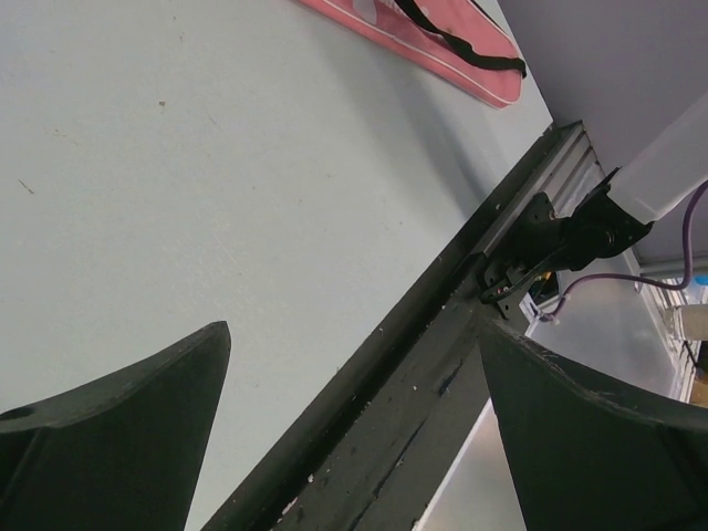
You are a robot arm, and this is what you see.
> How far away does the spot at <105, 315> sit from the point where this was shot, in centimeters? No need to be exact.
27 cm.
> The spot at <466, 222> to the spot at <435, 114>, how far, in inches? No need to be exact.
5 in.
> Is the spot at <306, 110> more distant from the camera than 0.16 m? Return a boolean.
True
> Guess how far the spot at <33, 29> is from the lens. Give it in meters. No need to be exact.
0.27 m.
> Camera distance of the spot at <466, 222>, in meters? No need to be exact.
0.51 m.
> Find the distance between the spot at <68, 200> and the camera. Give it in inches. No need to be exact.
10 in.
